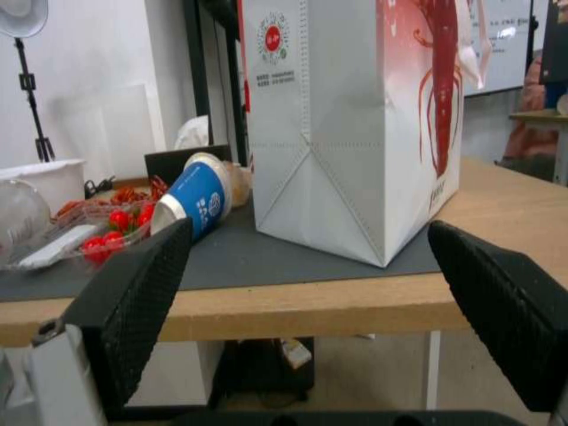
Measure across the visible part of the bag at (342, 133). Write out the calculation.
Actual span ≈ 28.6 cm
Opposite edges: (248, 133), (461, 133)
Span in the image = 461 - 248 = 213 px
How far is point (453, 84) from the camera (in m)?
0.340
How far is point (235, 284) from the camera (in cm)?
27.5
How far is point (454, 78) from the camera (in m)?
0.339
